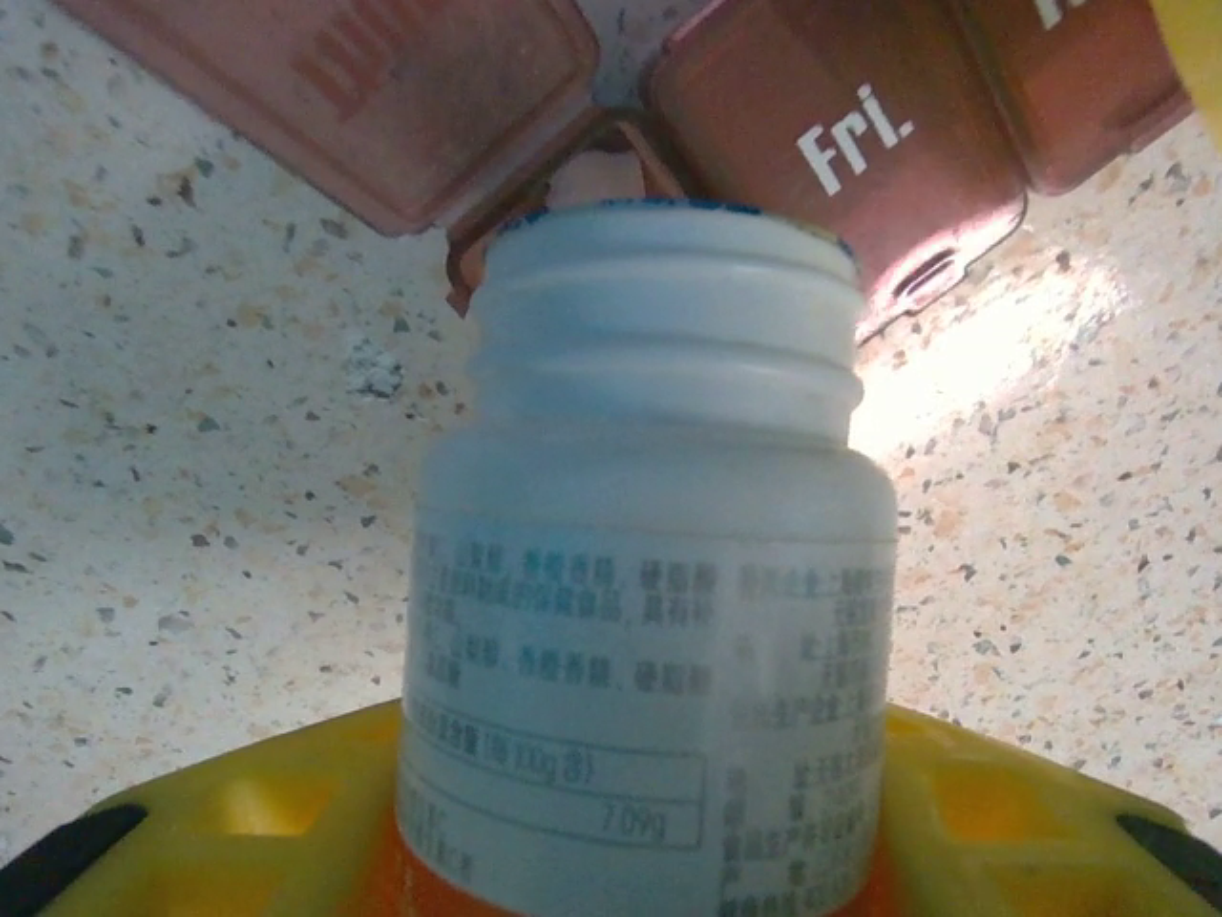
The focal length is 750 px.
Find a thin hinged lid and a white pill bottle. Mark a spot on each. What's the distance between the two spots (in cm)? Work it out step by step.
Thin hinged lid: pixel (405, 104), depth ~ 6.4 cm
White pill bottle: pixel (655, 564), depth ~ 5.3 cm
Gap across the image ~ 4.4 cm
Depth gap = 6.4 - 5.3 = 1.1 cm
Straight-line distance = sqrt(gap across the image**2 + depth gap**2) = sqrt(4.4**2 + 1.1**2) = 4.5 cm
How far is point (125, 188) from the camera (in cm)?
9.4
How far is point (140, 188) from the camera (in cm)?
9.4
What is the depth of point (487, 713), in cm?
5.6
